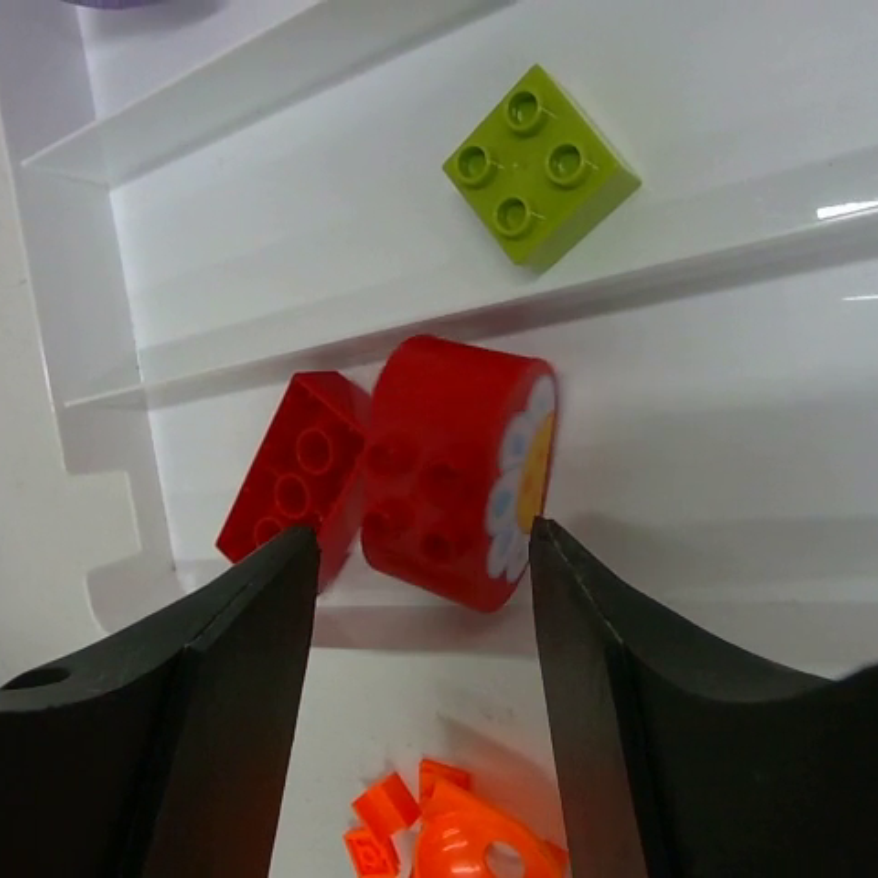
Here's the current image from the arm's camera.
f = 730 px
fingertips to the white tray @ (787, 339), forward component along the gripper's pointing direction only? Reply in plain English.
The white tray is 3.9 cm ahead.
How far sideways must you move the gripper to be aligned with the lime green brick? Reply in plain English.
2.5 cm right.
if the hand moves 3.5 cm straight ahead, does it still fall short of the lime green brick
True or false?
True.
